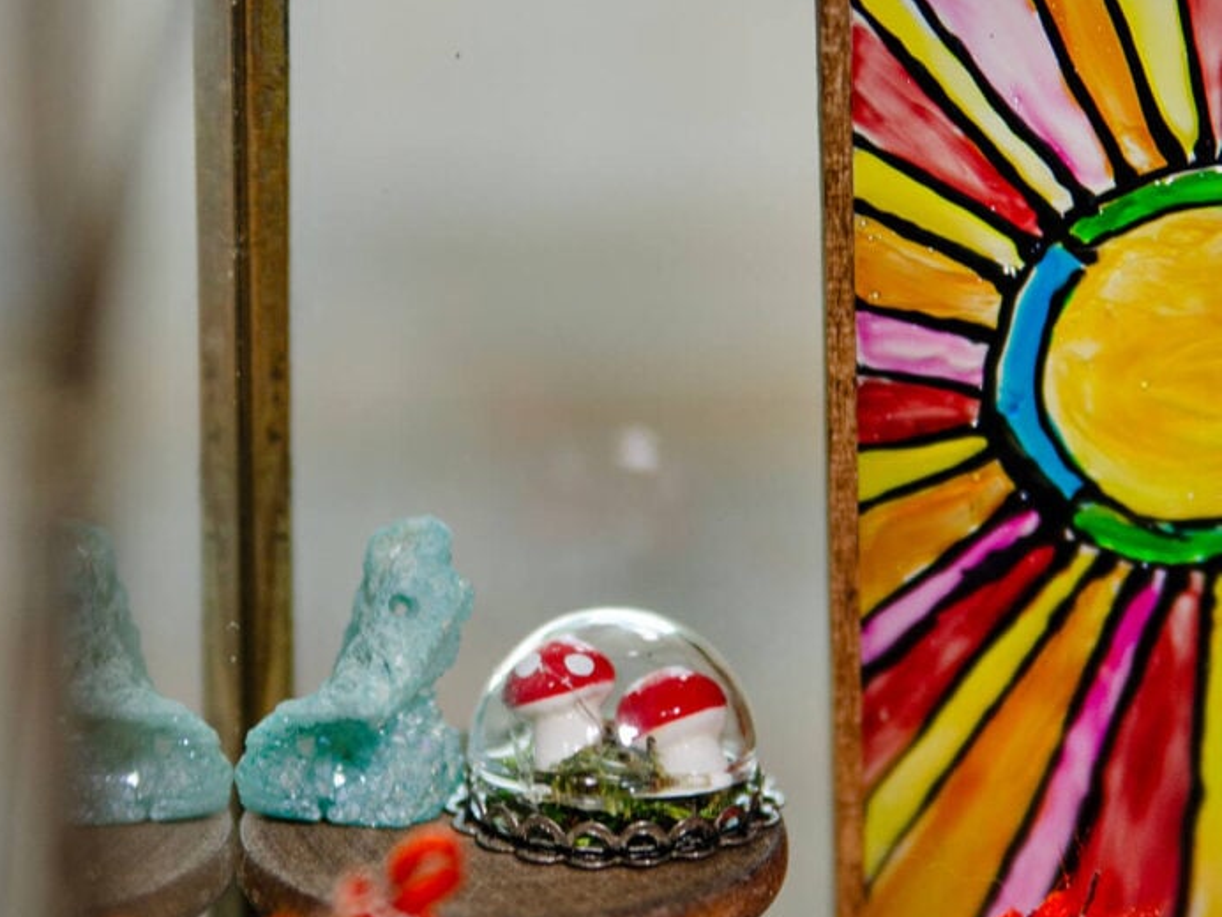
The miniature snow globe is roughly 1.5 centimetres across.
Along the camera's viewing axis, the miniature snow globe is 11.1 centimetres out.
